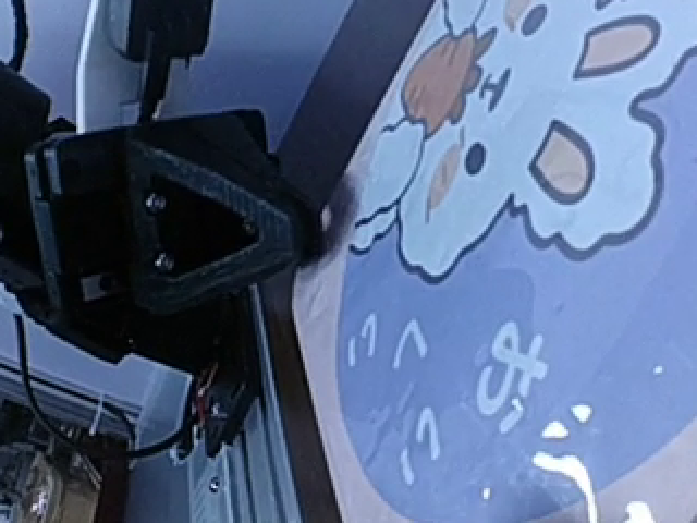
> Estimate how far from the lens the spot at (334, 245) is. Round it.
22 cm.
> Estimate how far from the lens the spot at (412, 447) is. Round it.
13 cm.
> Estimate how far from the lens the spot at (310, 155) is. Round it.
53 cm.
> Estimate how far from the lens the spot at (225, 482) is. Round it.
43 cm.
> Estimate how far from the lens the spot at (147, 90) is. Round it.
26 cm.
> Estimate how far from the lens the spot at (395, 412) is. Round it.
15 cm.
